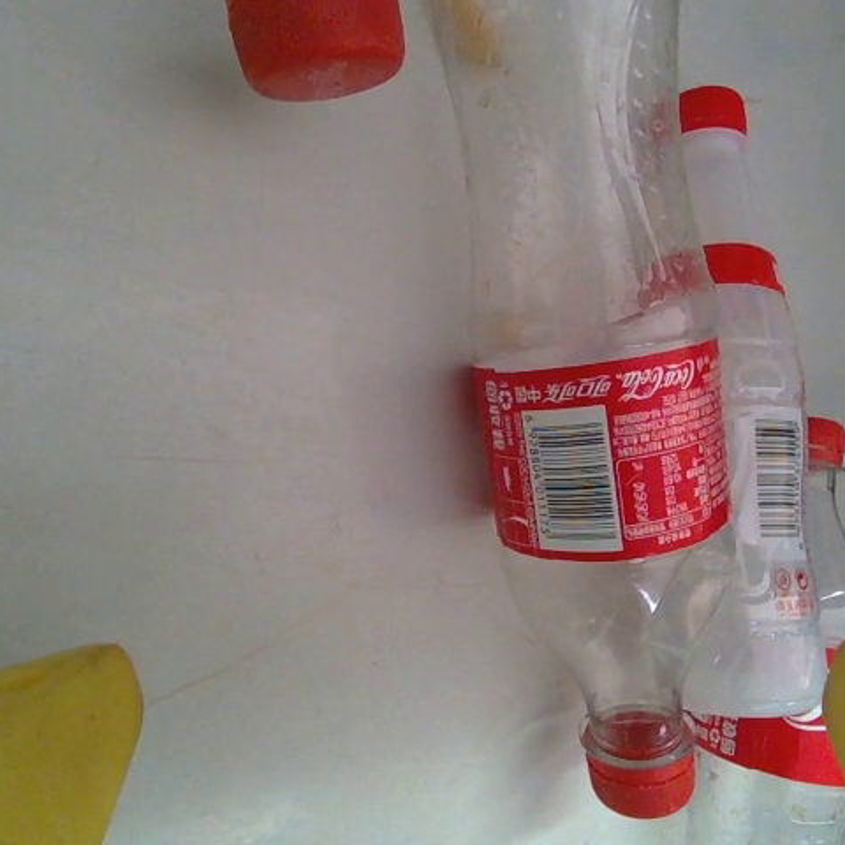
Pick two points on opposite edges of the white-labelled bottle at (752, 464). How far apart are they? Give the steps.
Real size ≈ 17.2 cm
Opposite edges: (750, 180), (755, 715)
Size in pixels = √((755 − 750)² + (715 − 180)²) = 535 px
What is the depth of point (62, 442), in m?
0.123
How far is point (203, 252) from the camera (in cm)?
13.9
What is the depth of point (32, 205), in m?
0.119
